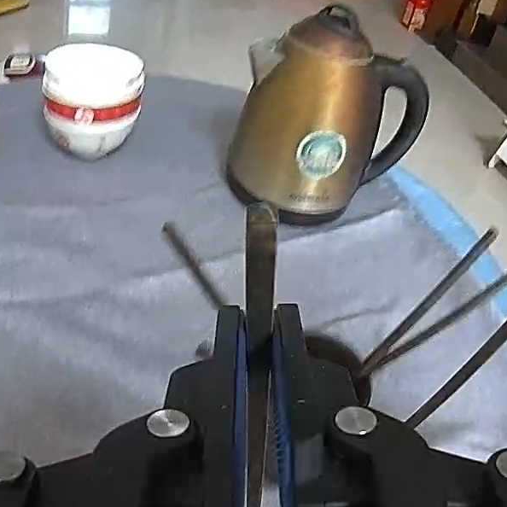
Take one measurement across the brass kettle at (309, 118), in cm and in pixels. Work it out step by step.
True size ≈ 21.4 cm
Edges: (238, 197), (372, 51)
Size in the image = √((372 − 238)² + (197 − 51)²) = 198 px
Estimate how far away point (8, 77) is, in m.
1.47
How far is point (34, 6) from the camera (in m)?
2.44
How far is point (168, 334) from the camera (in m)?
0.44
